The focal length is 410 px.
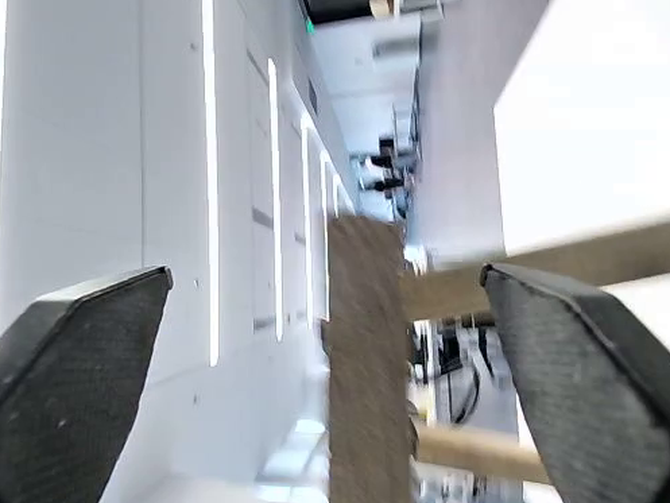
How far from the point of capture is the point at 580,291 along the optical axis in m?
0.07

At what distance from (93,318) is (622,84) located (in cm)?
46.4

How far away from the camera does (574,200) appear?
486 mm

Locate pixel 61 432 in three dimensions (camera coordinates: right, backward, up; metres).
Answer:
(-0.042, -0.062, -0.028)

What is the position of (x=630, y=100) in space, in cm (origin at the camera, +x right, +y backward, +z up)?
(26.2, -36.6, 13.4)

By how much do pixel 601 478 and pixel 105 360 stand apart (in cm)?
8.2

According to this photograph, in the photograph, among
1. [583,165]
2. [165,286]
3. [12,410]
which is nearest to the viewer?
[12,410]

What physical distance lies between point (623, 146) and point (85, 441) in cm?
45.9

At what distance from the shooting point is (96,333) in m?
0.07

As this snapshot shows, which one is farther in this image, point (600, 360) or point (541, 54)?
point (541, 54)

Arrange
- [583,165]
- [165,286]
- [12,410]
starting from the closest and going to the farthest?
[12,410] → [165,286] → [583,165]

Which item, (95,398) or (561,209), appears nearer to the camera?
(95,398)

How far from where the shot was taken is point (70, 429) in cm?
6.4

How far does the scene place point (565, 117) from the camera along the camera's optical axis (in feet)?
1.63

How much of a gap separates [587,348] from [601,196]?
1.443 ft

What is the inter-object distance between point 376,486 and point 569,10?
554mm

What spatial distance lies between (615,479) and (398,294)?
0.06m

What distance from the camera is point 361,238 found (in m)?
0.11

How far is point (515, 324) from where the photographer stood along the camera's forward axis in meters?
0.09

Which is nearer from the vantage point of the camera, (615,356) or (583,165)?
(615,356)

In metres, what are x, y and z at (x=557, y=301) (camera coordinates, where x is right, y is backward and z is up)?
(0.037, -0.069, -0.008)

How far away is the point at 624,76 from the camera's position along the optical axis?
14.70 inches

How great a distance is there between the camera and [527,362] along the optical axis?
0.264 feet
